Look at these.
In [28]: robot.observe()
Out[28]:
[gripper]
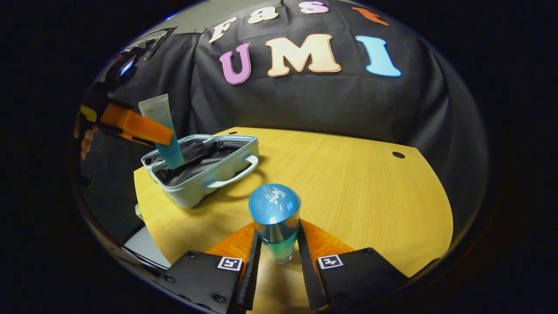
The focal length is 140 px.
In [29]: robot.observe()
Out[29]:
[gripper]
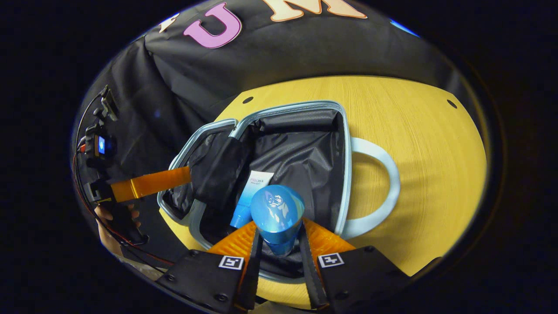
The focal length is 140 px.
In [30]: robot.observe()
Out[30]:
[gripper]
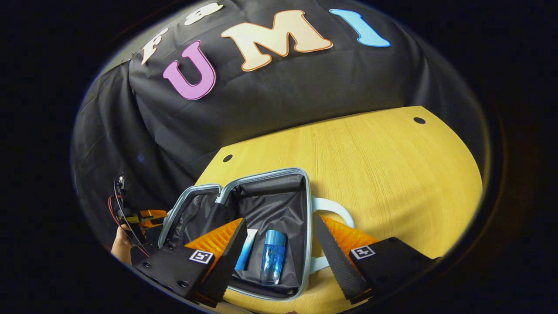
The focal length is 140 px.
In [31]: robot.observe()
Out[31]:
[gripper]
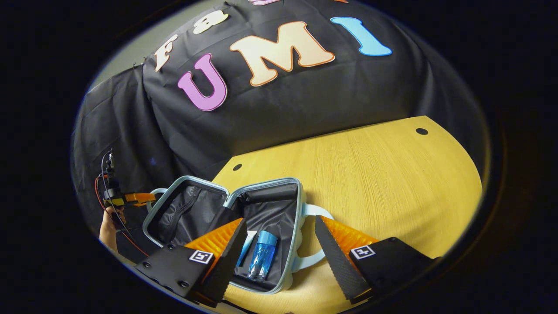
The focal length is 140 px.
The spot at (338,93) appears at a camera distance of 49 centimetres.
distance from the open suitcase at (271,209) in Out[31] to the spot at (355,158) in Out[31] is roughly 33 centimetres
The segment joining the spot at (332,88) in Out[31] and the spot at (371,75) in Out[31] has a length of 21 centimetres.
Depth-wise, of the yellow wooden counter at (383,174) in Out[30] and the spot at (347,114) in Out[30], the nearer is the yellow wooden counter at (383,174) in Out[30].
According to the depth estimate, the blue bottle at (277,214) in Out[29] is 8 centimetres from the camera.
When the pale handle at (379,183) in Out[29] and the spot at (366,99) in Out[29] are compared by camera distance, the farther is the spot at (366,99) in Out[29].
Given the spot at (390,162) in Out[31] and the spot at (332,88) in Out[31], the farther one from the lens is the spot at (332,88) in Out[31].
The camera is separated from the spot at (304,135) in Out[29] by 30 centimetres.
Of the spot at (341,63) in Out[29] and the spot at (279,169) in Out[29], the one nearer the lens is the spot at (279,169) in Out[29].
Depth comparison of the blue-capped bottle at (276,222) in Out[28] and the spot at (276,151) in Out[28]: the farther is the spot at (276,151) in Out[28].
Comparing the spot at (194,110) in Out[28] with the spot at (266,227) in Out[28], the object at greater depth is the spot at (194,110) in Out[28].
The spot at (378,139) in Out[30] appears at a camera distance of 38 centimetres.
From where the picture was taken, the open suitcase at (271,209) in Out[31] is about 36 centimetres away.
